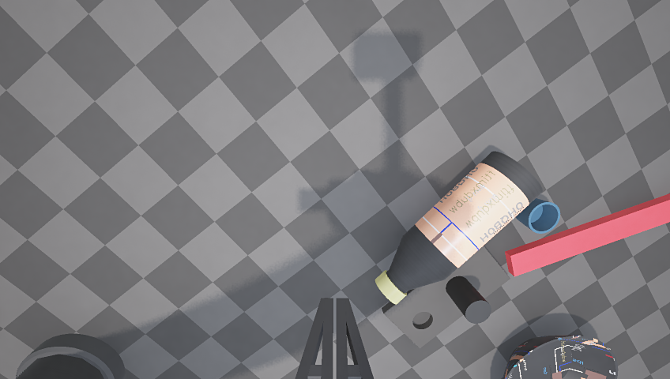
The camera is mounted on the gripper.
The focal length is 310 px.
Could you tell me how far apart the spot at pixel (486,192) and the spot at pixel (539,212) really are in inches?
4.0

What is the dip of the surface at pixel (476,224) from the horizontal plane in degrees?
14

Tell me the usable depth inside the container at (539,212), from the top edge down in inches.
0.7

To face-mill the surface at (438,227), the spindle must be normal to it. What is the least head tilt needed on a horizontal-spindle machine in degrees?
34

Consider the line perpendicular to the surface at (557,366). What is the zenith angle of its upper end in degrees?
0

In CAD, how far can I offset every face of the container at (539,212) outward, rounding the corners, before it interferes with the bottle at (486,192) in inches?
0.7

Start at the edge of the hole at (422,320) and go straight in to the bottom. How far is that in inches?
0.3

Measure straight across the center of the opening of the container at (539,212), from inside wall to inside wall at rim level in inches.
1.1

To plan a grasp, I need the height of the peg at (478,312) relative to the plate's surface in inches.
1.6

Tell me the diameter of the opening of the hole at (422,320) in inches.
0.9

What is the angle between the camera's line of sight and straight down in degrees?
17

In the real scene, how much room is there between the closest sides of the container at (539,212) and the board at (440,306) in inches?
1.7

